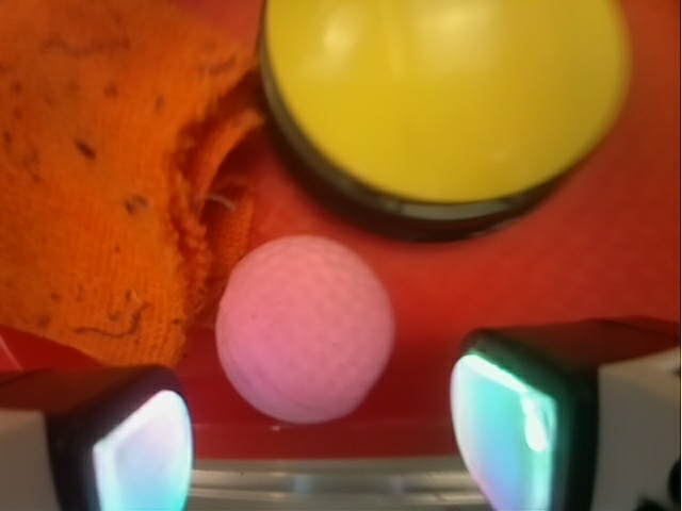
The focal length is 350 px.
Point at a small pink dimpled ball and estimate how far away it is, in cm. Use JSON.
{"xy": [306, 327], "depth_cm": 6.9}
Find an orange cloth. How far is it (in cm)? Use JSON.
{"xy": [95, 169], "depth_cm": 7.0}
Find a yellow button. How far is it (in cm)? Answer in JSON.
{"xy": [441, 91], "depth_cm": 6.4}
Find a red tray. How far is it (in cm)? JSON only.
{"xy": [553, 277], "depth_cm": 9.4}
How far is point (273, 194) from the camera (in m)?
0.091
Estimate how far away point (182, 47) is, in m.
0.073
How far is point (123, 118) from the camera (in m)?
0.066
